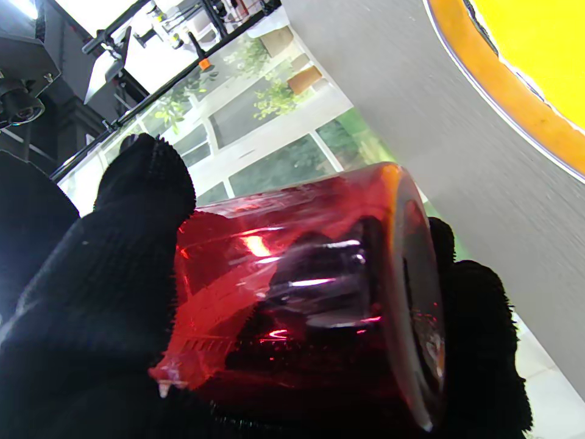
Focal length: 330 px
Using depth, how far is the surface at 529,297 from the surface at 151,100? 107.2 centimetres.
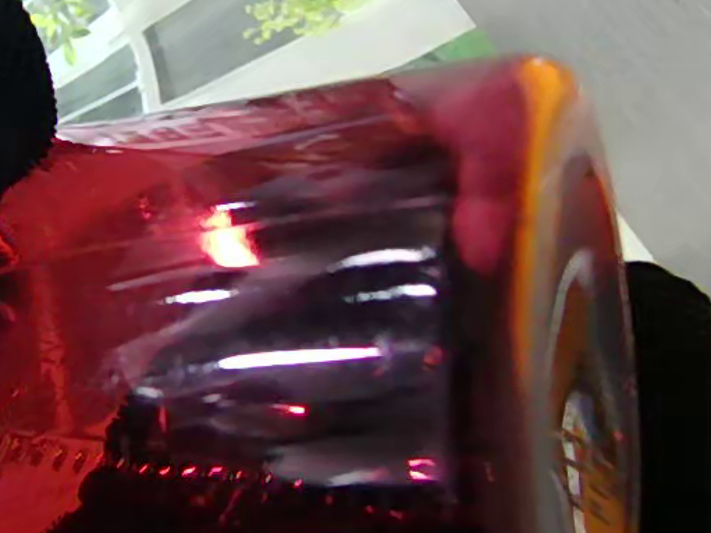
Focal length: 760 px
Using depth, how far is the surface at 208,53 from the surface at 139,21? 13.1 centimetres.
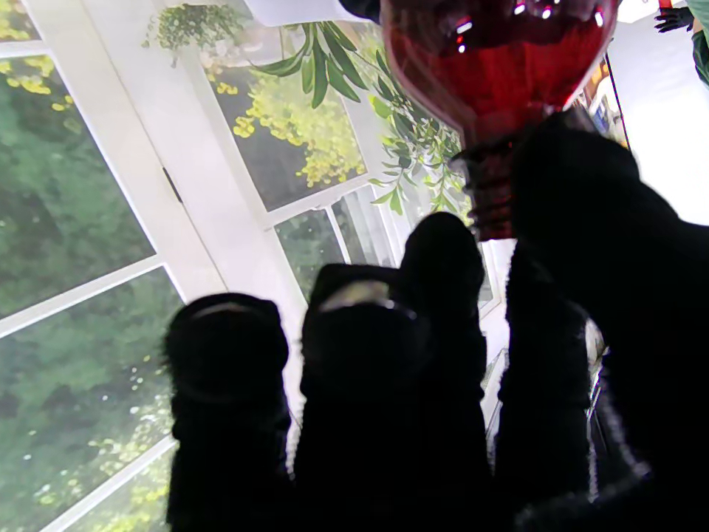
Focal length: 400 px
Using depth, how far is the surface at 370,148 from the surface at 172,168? 31.7 centimetres.
